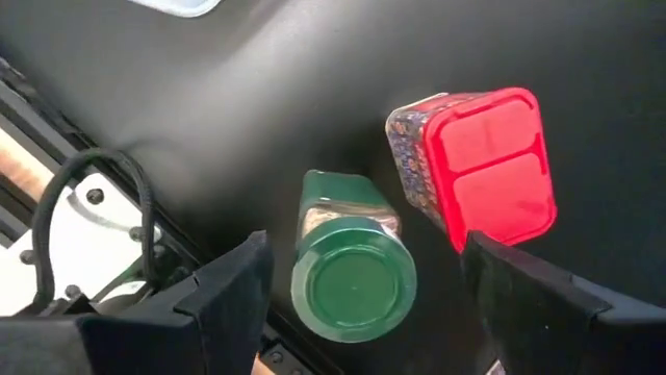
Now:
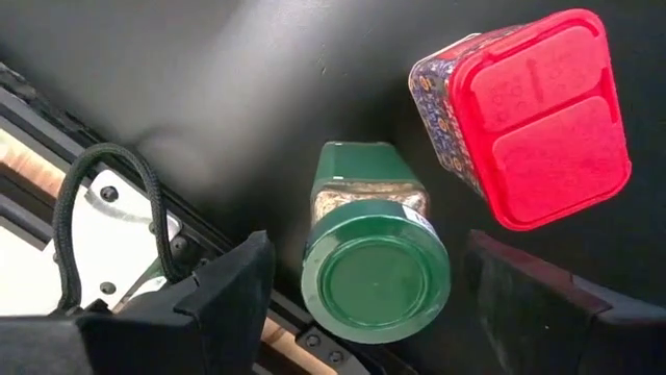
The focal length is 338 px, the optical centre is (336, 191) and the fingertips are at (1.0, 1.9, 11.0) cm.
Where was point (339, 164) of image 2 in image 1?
[325, 187]
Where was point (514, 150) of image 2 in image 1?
[470, 189]
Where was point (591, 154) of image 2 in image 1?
[526, 198]
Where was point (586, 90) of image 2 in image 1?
[524, 147]
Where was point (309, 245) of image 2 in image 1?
[301, 251]
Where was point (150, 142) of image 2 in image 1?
[140, 151]
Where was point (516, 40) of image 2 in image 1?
[476, 104]
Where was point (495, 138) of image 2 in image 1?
[456, 177]
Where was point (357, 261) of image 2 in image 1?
[342, 266]
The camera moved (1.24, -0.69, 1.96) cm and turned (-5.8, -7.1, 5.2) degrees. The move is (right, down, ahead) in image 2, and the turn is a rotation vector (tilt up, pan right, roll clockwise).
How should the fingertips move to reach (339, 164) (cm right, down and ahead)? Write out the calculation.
Match in image 1: (325, 187)
Lens distortion: small
Corrected for the turn = (325, 187) rotated by (5.8, 7.1, -5.2) degrees = (365, 152)
Disparity in x = 365 - 339 = 26 px
Pixels from centre = 365 - 336 = 29 px
Depth = (focal length * move right - pixels from centre * move ahead) / disparity = (338 * 1.24 - 29 * 1.96) / 26 = (419.12 - 56.84) / 26 = 362.28 / 26 = 13.9 cm
Right of the camera = (x - centre x) * depth / focal length = (339 - 336) * 13.9 / 338 = 0.1 cm
Down from the camera = (y - centre y) * depth / focal length = (164 - 191) * 13.9 / 338 = -1.1 cm
Offset = (right, down, depth) - fingertips = (0.1, -1.1, 13.9) - (1.0, 1.9, 11.0) = (-0.9, -3.0, 2.9) cm
Between the fingers? no
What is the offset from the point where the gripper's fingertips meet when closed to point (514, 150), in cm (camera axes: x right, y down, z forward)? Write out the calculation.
Match in image 1: (470, 189)
Lens distortion: small
Corrected for the turn = (470, 189) rotated by (5.8, 7.1, -5.2) degrees = (520, 138)
Disparity in y = 138 - 150 = -12 px
Pixels from centre = 138 - 191 = -53 px
Depth = (focal length * move down - pixels from centre * move ahead) / disparity = (338 * (-0.69) - (-53) * 1.96) / (-12) = (-233.22 - (-103.88)) / (-12) = -129.34 / (-12) = 10.8 cm
Right of the camera = (x - centre x) * depth / focal length = (514 - 336) * 10.8 / 338 = 5.7 cm
Down from the camera = (y - centre y) * depth / focal length = (150 - 191) * 10.8 / 338 = -1.3 cm
Offset = (right, down, depth) - fingertips = (5.7, -1.3, 10.8) - (1.0, 1.9, 11.0) = (4.7, -3.2, -0.2) cm
Between the fingers? no
